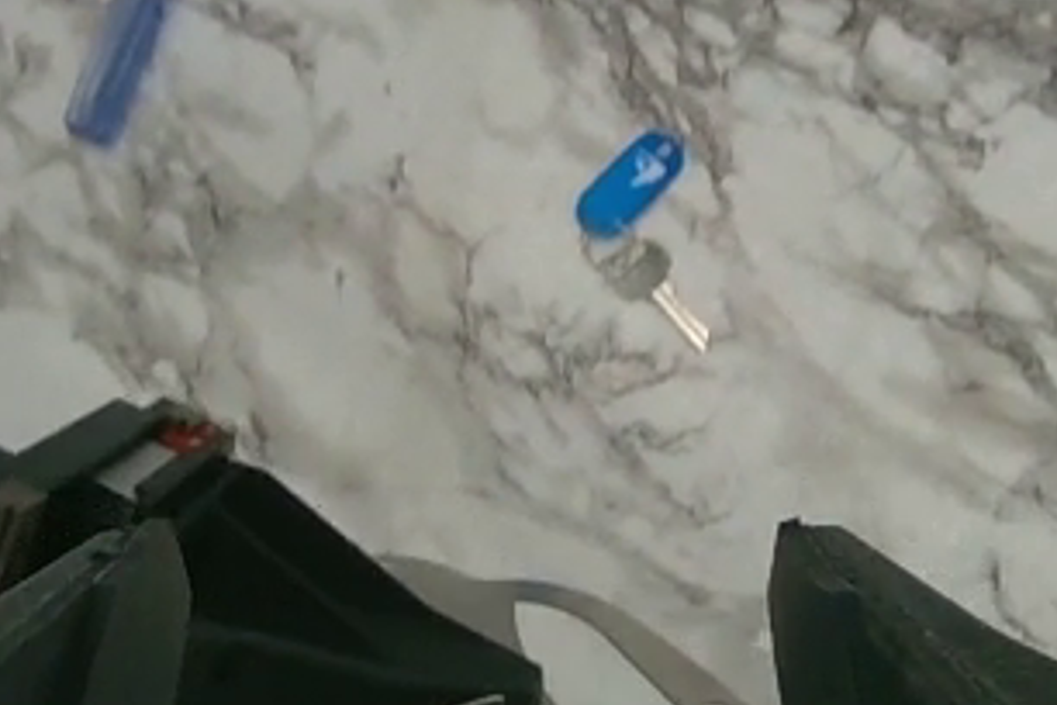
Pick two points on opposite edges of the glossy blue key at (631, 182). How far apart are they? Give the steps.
True size ≈ 5.0 cm
Edges: (583, 231), (676, 138)
Size in the image = √((676 - 583)² + (231 - 138)²) = 132 px
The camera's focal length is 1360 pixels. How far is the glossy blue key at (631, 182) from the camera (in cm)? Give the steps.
Depth = focal length × true size / size in the image = 1360 × 5.0 / 132 = 51.5 cm
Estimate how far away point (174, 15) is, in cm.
60.7
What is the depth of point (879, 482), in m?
0.461
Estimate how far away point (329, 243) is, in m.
0.553
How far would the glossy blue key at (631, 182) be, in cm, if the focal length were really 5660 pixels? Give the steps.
Depth = focal length × true size / size in the image = 5660 × 5.0 / 132 = 214.4 cm
